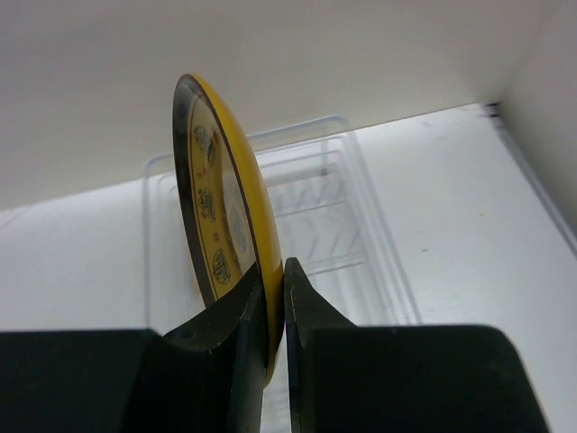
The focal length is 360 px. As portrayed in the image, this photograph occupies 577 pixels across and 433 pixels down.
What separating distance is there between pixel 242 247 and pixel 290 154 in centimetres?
46.2

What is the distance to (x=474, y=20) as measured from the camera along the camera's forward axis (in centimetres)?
50.3

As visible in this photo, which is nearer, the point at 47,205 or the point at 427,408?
the point at 427,408

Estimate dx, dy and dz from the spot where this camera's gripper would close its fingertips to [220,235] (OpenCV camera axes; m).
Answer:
(-0.039, -0.009, 0.075)

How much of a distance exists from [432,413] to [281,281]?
91 millimetres

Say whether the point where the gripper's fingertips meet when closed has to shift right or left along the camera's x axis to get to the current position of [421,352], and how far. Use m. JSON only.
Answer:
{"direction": "right", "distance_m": 0.017}

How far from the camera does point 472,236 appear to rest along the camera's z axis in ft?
1.752

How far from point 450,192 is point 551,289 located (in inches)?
7.60

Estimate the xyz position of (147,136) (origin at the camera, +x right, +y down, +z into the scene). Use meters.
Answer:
(-0.230, -0.133, 0.571)

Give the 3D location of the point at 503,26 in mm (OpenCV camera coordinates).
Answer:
(317, -286, 523)

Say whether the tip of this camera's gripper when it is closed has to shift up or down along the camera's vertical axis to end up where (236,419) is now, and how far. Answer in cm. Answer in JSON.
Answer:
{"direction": "down", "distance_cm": 1.8}

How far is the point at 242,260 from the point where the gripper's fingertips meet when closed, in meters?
0.058

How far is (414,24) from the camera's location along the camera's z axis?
1.610 ft

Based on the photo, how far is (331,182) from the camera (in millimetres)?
605

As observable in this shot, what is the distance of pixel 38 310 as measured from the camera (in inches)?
21.68

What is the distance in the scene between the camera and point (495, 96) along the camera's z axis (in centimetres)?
65.3

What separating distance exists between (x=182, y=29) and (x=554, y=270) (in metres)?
0.593

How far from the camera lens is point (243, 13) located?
1.418 ft

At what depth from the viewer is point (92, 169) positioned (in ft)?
1.994

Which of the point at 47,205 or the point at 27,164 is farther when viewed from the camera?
the point at 47,205

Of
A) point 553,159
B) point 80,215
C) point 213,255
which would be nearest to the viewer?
point 213,255

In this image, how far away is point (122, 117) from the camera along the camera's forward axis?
529 mm

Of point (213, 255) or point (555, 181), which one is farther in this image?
point (555, 181)

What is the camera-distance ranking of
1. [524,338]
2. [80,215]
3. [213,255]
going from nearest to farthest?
[213,255], [524,338], [80,215]

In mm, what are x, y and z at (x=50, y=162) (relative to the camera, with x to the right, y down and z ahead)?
(-392, -92, 577)

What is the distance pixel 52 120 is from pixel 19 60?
96 mm

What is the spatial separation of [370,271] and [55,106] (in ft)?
1.652
